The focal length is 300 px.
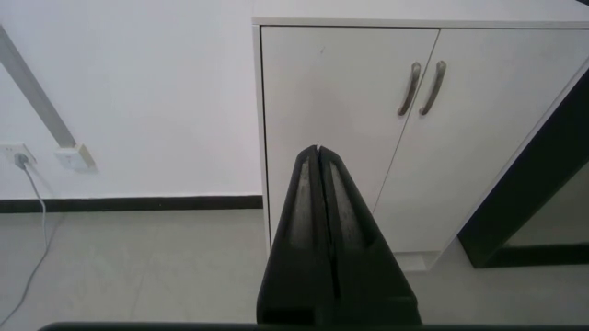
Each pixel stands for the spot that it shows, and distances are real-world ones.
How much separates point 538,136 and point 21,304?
132.2 cm

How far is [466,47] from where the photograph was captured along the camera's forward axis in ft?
1.284

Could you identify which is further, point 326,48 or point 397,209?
point 397,209

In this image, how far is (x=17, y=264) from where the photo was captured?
85.8cm

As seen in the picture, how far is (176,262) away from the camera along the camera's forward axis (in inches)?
34.28

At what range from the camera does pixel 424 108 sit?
0.448m

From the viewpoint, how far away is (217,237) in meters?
0.924

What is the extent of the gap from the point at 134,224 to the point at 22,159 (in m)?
0.335

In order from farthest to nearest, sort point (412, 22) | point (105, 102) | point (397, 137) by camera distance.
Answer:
point (105, 102) > point (397, 137) > point (412, 22)

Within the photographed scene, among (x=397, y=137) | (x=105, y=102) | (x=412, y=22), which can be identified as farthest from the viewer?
(x=105, y=102)

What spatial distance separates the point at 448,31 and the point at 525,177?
1.684ft

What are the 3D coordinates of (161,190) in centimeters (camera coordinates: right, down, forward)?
(-40.5, 6.7, 92.7)

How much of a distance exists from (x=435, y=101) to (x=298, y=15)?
0.242 metres

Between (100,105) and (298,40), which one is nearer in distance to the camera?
(298,40)

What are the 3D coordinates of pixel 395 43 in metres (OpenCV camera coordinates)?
(0.125, -0.155, 0.375)

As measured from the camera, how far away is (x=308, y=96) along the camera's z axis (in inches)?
16.36

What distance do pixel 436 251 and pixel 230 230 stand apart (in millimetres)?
593

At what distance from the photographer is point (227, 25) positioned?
0.596m

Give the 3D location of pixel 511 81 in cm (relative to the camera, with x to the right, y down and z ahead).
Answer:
(31.3, -12.6, 43.6)

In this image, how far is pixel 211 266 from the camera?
2.848 feet

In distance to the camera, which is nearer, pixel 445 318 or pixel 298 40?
pixel 298 40

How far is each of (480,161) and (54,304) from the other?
106.2 cm

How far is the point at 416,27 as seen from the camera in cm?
36.2
